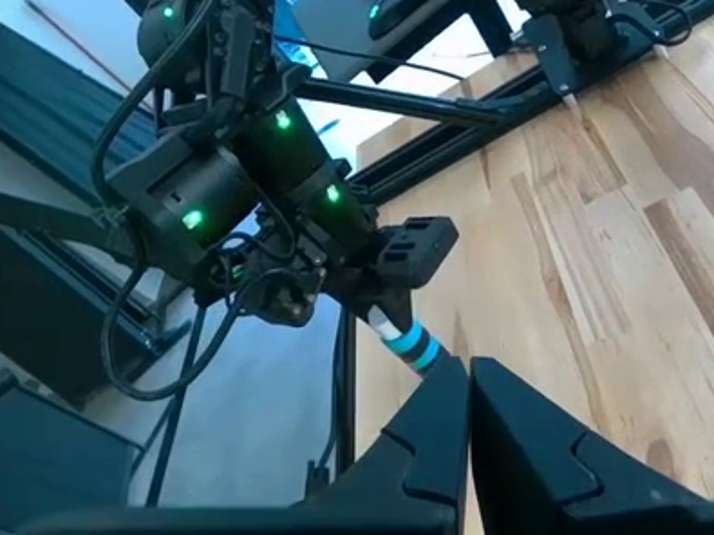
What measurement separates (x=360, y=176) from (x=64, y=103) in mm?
2602

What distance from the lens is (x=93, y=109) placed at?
3055mm

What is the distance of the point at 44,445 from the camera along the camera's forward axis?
7.002 feet

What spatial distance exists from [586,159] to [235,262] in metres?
0.375

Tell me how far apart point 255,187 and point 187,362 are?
2400mm

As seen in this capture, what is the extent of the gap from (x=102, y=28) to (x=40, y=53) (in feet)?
1.824

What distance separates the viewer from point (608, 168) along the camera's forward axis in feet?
1.799

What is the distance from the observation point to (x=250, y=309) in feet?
1.256

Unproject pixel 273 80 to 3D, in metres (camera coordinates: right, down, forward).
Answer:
(-0.050, -0.116, 0.372)

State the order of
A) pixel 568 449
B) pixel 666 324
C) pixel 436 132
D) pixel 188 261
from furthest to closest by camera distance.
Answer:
pixel 436 132 > pixel 666 324 > pixel 188 261 > pixel 568 449

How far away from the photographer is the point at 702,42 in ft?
1.884

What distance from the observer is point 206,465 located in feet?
6.821

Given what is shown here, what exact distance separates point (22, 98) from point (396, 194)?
2555mm

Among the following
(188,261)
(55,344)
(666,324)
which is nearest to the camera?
(188,261)

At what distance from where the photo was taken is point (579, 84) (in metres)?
0.636

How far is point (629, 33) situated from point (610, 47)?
0.026m

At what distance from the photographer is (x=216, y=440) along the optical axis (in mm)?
2133

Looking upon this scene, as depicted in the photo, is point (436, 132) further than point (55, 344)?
No

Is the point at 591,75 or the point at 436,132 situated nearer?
the point at 591,75

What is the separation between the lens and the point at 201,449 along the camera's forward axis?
7.051 ft

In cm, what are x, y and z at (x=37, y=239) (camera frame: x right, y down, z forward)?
(-137.2, -12.0, 268.0)

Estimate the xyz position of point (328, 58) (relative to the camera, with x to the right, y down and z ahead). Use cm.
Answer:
(-4.8, -36.6, 104.1)

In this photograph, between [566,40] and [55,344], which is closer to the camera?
[566,40]
